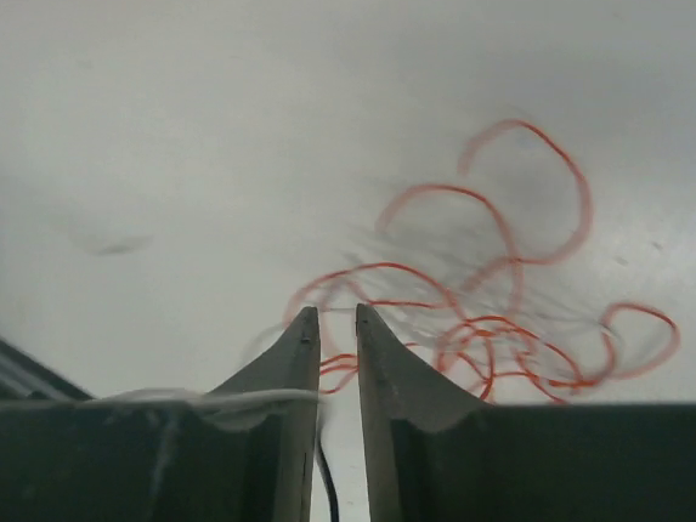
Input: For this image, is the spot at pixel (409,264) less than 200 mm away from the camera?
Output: No
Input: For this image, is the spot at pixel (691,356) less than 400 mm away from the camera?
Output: Yes
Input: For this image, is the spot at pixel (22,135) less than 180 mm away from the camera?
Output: No
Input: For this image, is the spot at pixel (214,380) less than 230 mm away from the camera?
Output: No
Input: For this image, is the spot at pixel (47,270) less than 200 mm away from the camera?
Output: No
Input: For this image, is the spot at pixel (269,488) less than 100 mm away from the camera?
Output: Yes
